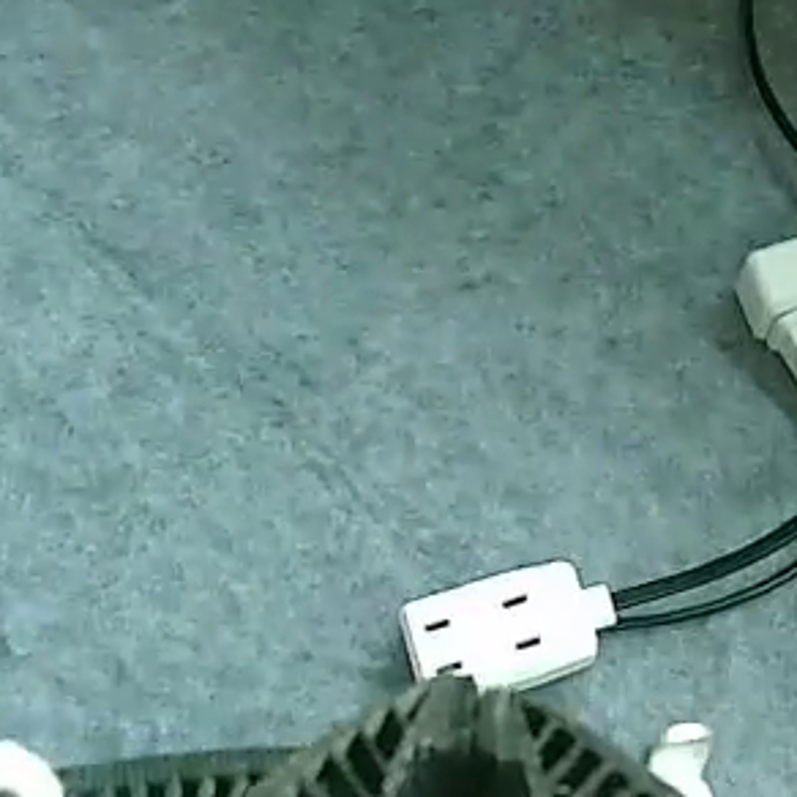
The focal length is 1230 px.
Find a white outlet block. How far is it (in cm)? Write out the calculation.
Pixel: (500, 623)
Endpoints: (409, 659), (612, 604)
Apparent size = √((612 − 409)² + (659 − 604)²) = 210 px
Physical size ≈ 5.6 cm
Depth = focal length × physical size / apparent size = 1230 × 5.6 / 210 = 32.8 cm
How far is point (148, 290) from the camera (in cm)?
37.9
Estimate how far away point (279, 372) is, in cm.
37.4
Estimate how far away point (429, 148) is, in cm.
40.9
